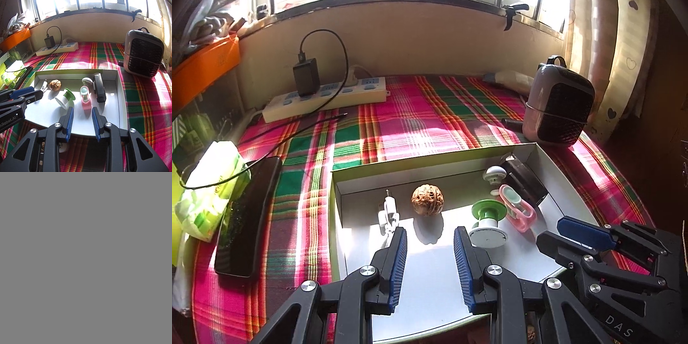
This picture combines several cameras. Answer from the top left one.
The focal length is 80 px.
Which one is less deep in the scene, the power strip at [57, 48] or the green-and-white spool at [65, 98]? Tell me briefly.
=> The green-and-white spool, it seems.
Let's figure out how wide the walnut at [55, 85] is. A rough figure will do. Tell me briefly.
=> About 3 centimetres across.
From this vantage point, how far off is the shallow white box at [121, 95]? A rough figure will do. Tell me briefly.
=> Close to 15 centimetres.
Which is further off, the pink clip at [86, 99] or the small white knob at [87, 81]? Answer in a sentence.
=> It's the small white knob.
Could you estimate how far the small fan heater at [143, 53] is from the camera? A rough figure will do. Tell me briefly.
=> 15 centimetres.
